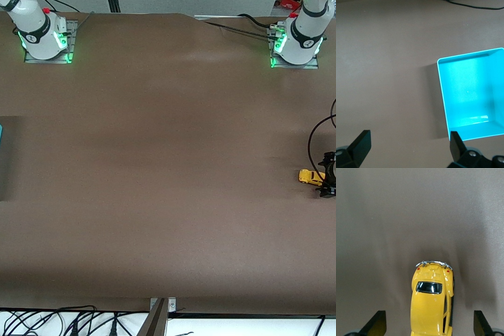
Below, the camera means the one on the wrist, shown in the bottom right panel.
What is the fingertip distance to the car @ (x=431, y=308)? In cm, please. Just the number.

1.9

